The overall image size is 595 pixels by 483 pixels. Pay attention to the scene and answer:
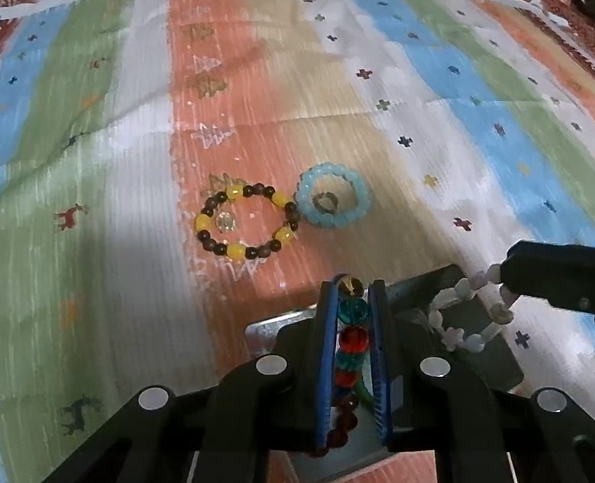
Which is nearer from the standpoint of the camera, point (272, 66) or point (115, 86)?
point (115, 86)

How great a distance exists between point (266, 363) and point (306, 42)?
0.480m

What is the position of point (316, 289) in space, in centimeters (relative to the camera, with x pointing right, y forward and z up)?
(1.3, 27.7, -3.5)

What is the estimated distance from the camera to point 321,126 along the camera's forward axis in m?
0.372

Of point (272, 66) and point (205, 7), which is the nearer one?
point (272, 66)

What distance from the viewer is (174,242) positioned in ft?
0.937

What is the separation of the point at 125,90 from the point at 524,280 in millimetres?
413

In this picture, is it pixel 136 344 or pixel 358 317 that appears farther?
pixel 136 344

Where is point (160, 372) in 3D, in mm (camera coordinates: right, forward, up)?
(-91, 228, -87)

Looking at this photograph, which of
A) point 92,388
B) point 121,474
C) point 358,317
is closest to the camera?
point 121,474

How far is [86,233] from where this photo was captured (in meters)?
0.279

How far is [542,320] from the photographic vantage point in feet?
0.882

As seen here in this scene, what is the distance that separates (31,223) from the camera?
27.2 centimetres

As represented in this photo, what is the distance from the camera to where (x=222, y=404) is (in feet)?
0.232

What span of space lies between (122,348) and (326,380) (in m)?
0.200

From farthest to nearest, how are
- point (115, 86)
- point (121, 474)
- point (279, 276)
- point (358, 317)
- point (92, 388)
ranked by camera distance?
point (115, 86) → point (279, 276) → point (92, 388) → point (358, 317) → point (121, 474)

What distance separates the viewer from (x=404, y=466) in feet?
0.686

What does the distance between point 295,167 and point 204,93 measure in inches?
5.22

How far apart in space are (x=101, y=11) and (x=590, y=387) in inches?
30.70

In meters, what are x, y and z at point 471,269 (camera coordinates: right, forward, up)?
(0.143, 0.292, -0.026)

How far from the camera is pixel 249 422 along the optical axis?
0.066 m

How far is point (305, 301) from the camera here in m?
0.270

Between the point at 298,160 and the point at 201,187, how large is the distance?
0.304 ft
